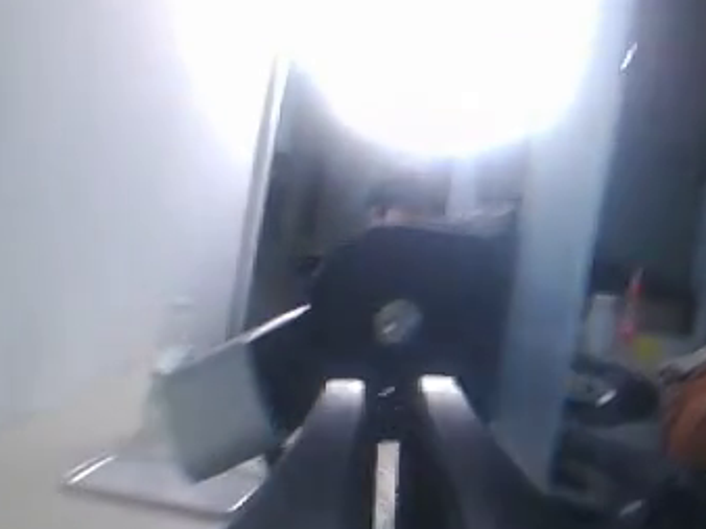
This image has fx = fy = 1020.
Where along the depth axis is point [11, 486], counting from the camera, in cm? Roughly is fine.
Roughly 118 centimetres from the viewpoint.
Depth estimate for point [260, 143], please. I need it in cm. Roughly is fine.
Maybe 179 centimetres.
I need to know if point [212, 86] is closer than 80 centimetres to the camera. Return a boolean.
false
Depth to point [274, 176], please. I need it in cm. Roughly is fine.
The depth is 186 centimetres.
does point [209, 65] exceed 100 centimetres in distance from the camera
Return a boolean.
true
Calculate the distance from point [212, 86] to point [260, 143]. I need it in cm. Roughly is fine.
approx 29 centimetres
